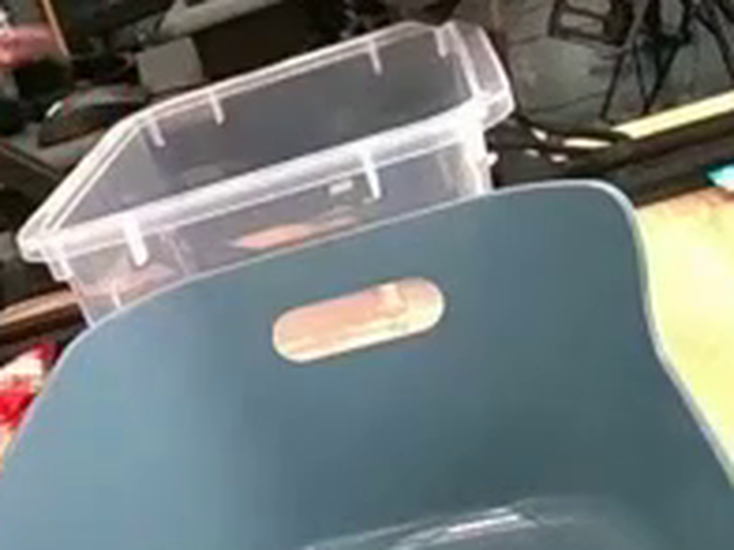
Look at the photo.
* **the spot at (204, 61) camera range:** 123.1 cm
* **the spot at (301, 46)/the spot at (664, 260) farther from lens:** the spot at (301, 46)
* **camera proximity the spot at (43, 450) vs the spot at (447, 188):** the spot at (43, 450)
* **the spot at (16, 289) depth value:** 91.5 cm
* **the spot at (593, 185) camera range:** 42.0 cm
* **the spot at (43, 450) / the spot at (204, 61) distance:** 91.7 cm
* **the spot at (664, 260) ↔ the spot at (593, 185) distance:** 26.5 cm
